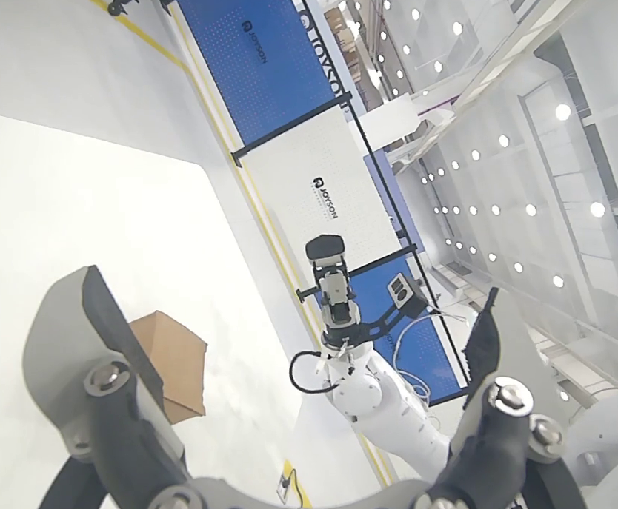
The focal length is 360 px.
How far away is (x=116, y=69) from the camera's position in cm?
193.2

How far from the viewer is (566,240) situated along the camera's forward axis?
203.39 inches

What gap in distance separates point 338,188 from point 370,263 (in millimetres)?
729

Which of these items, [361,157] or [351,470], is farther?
[361,157]

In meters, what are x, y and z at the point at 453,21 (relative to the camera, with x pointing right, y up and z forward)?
(2.143, 3.450, 5.291)

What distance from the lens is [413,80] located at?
6.68m

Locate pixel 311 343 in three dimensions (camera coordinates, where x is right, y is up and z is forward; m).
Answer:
(0.024, -0.839, 3.300)

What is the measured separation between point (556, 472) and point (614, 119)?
206.89 inches

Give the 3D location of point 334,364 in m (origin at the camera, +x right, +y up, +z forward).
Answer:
(0.037, -0.161, 0.512)

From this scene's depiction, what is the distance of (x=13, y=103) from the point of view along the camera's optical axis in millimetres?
1165

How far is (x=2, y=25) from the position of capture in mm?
1241

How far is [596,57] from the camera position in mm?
3735

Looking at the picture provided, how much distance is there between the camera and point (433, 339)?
10.514 ft

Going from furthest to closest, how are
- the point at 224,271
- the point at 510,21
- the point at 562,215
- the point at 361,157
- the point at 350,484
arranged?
the point at 562,215
the point at 510,21
the point at 361,157
the point at 350,484
the point at 224,271

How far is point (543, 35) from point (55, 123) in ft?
17.04

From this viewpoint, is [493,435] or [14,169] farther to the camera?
[14,169]

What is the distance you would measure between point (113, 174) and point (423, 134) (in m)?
6.68

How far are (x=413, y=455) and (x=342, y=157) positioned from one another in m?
2.87

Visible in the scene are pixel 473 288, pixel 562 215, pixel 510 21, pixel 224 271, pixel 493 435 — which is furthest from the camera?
pixel 473 288

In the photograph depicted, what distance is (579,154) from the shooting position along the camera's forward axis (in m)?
4.49

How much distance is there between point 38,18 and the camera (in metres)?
1.46

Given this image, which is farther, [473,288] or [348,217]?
[473,288]

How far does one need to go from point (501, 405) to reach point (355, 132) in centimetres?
327.2
